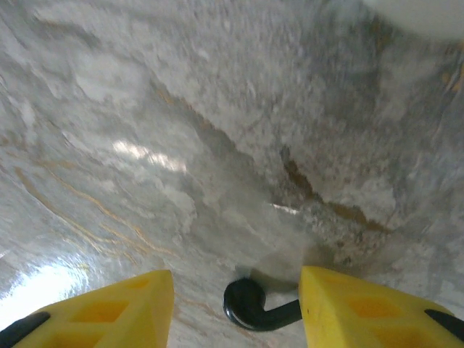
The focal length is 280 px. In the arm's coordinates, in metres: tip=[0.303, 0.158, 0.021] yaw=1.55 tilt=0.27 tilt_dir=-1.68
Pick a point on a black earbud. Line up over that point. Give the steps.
Black earbud: at (243, 295)
Where the gripper would land: (242, 263)
Error right in the picture ≈ 0.002 m
Error up in the picture ≈ -0.008 m
Picture right, in the arm's axes = (cos(yaw), sin(yaw)) = (cos(1.55), sin(1.55)) = (0.021, 1.000)
Picture up, in the arm's axes = (-sin(yaw), cos(yaw)) = (-1.000, 0.021)
Move = error right × picture right + error up × picture up = 0.002 × (0.021, 1.000) + (-0.008) × (-1.000, 0.021) = (0.008, 0.002) m
Goal = tip + move = (0.303, 0.158) + (0.008, 0.002) = (0.311, 0.160) m
Length of the move = √(0.008² + 0.002²) = 0.008 m
Lined up before moving (within 0.02 m)? 0.008 < 0.02, so yes
